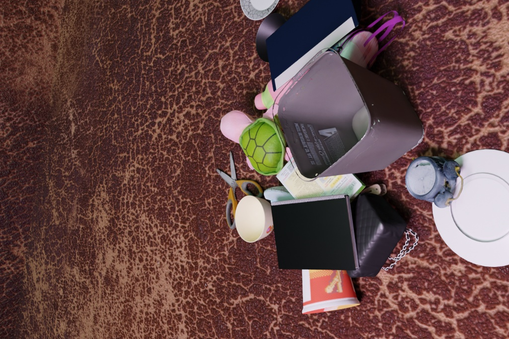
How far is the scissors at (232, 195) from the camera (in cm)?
130.1
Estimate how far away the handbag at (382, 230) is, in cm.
93.7
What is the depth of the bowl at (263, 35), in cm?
116.9
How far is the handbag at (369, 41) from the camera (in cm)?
93.5
